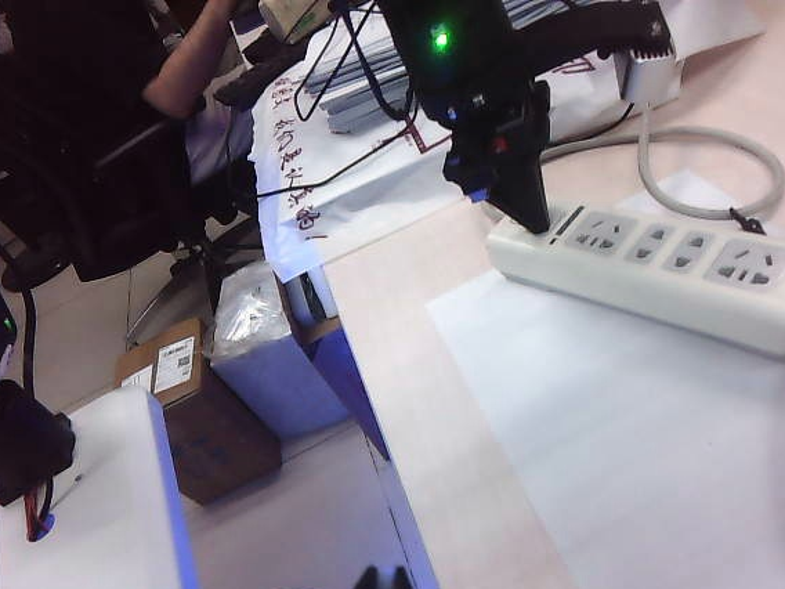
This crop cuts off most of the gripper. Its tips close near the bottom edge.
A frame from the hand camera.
Question: Need to know: does aligning with the paper sheet @ (651, 436) require a leftward move of the jaws? Write 1 for yes and 0 for no.
Answer: 0

Question: Horizontal alignment with the power strip @ (737, 286) requires moving which way, left or right?
Answer: Right

Question: Along the approach axis only, how far from the fingertips to the power strip @ (737, 286)?
Answer: 22.5 cm

Question: Looking down the gripper's axis, how far ahead of the tips is the paper sheet @ (651, 436)?
Answer: 18.4 cm

